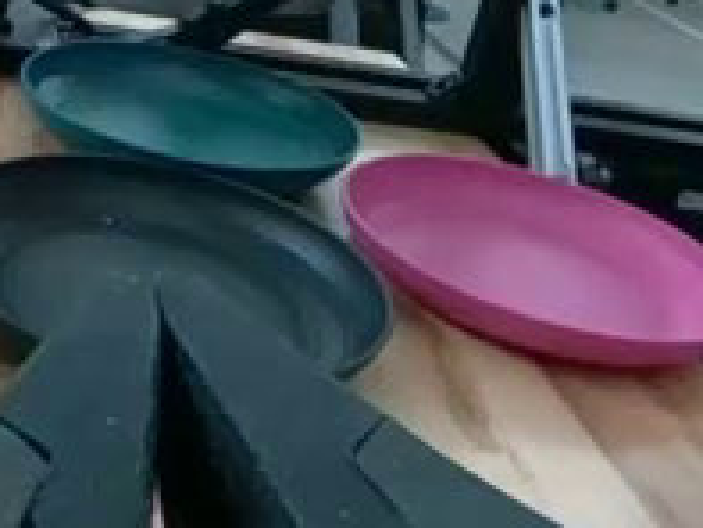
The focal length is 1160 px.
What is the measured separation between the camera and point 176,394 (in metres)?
0.087

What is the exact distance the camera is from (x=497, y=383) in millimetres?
530

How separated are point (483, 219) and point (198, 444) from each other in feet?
1.964

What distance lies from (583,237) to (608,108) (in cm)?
25.8

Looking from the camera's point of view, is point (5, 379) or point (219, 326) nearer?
point (219, 326)

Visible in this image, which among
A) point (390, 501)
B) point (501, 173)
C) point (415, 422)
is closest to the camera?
point (390, 501)

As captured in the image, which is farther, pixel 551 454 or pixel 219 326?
pixel 551 454

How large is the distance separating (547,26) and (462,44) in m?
0.089

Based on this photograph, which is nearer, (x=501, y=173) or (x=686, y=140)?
(x=501, y=173)

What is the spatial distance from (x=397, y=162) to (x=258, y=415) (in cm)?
60.1

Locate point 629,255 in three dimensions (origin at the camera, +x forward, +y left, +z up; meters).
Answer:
(0.670, -0.142, 0.007)

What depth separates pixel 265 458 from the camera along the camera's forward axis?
7.2cm

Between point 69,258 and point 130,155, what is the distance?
0.093m

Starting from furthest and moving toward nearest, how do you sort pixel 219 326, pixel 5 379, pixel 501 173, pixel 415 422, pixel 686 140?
pixel 686 140 → pixel 501 173 → pixel 415 422 → pixel 5 379 → pixel 219 326

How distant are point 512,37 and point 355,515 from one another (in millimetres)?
785

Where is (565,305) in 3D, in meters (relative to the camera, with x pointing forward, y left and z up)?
(0.615, -0.100, -0.018)

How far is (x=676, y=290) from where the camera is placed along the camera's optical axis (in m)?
0.642

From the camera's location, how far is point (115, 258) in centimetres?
53.1

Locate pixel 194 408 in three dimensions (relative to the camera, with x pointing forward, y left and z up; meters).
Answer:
(0.084, 0.011, -0.010)

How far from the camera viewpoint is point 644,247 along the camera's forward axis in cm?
67.0

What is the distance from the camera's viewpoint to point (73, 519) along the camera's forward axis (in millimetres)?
61

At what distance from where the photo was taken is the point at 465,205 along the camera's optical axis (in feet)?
2.227

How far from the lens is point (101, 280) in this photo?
511 millimetres
